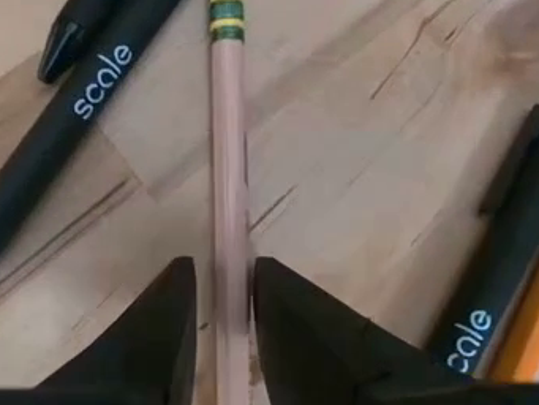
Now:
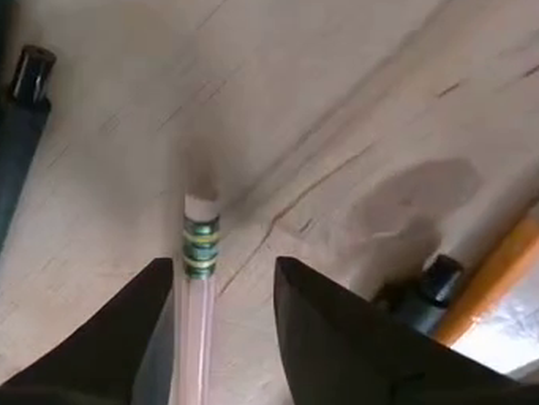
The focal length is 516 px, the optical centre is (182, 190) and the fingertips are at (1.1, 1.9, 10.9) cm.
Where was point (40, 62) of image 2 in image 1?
out of view
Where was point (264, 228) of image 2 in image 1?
[413, 33]
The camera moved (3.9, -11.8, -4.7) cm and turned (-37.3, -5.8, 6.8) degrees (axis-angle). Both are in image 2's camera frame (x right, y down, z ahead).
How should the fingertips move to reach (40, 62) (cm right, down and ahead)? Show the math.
Match in image 1: out of view, so can't triangulate
Depth by eye ~ 9.0 cm
Right of the camera = (x - centre x) * depth / focal length = (40 - 182) * 9.0 / 516 = -2.5 cm
Down from the camera = (y - centre y) * depth / focal length = (62 - 190) * 9.0 / 516 = -2.2 cm
Offset = (right, down, depth) - fingertips = (-2.5, -2.2, 9.0) - (1.1, 1.9, 10.9) = (-3.6, -4.1, -1.9) cm
Between the fingers? no
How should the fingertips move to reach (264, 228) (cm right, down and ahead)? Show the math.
Match in image 1: (413, 33)
Lens distortion: small
With the camera's turn undone = (413, 33) rotated by (37.3, 5.8, -6.8) degrees = (609, -639)
Disparity in y = -639 - 228 = -867 px
Pixels from centre = -639 - 190 = -829 px
Depth = (focal length * move down - pixels from centre * move ahead) / disparity = (516 * (-11.8) - (-829) * (-4.7)) / (-867) = (-6088.8 - 3896.3) / (-867) = -9985.1 / (-867) = 11.5 cm
Right of the camera = (x - centre x) * depth / focal length = (264 - 182) * 11.5 / 516 = 1.8 cm
Down from the camera = (y - centre y) * depth / focal length = (228 - 190) * 11.5 / 516 = 0.8 cm
Offset = (right, down, depth) - fingertips = (1.8, 0.8, 11.5) - (1.1, 1.9, 10.9) = (0.7, -1.1, 0.6) cm
Between the fingers? maybe
